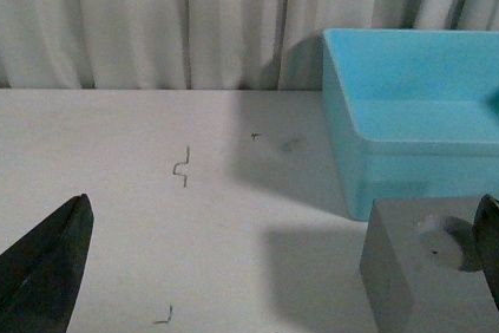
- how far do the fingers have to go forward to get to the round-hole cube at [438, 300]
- 4.2 inches
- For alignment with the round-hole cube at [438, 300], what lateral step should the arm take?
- 4.6 inches right
